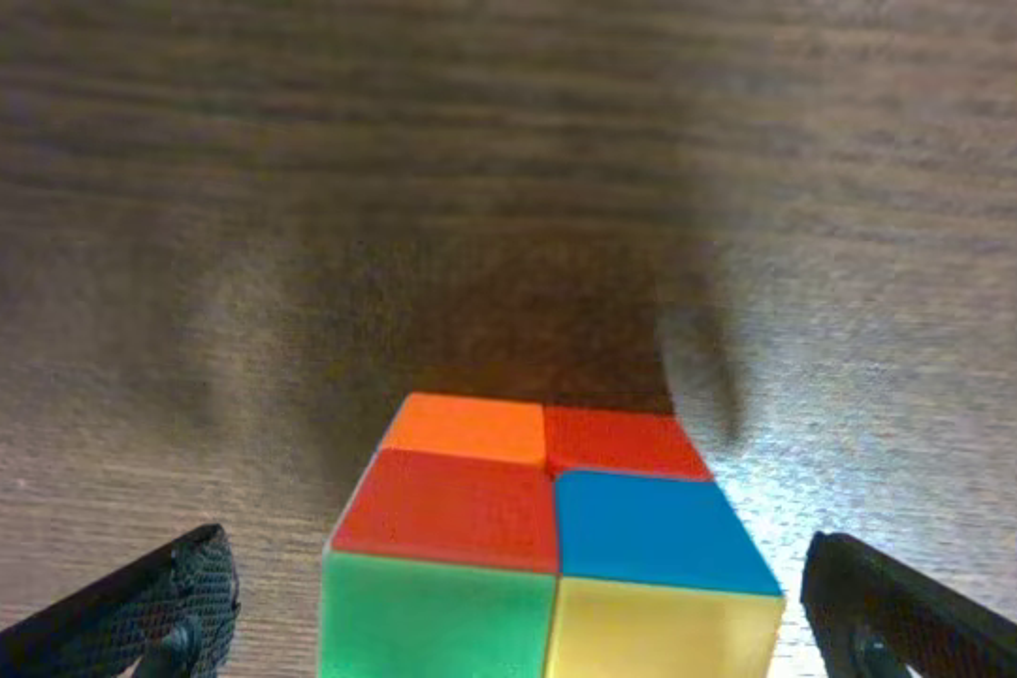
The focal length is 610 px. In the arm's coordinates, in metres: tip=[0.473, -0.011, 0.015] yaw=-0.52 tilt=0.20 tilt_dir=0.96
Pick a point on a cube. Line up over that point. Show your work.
Cube: pixel (552, 564)
Where the gripper would land: (525, 494)
Gap right in the picture ≈ 0.003 m
Gap up in the picture ≈ 0.018 m (as if seen from straight overhead; perspective puts the point's pixel below the landing spot)
Picture right, in the arm's axes = (cos(yaw), sin(yaw)) = (cos(-0.52), sin(-0.52)) = (0.868, -0.497)
Picture up, in the arm's axes = (-sin(yaw), cos(yaw)) = (0.497, 0.868)
Move = gap right × picture right + gap up × picture up = 0.003 × (0.868, -0.497) + 0.018 × (0.497, 0.868) = (0.012, 0.014) m
Target = tip + move = (0.473, -0.011) + (0.012, 0.014) = (0.485, 0.003) m
Length of the move = √(0.012² + 0.014²) = 0.018 m
Lined up before the move (within 0.02 m)? 0.018 < 0.02, so yes
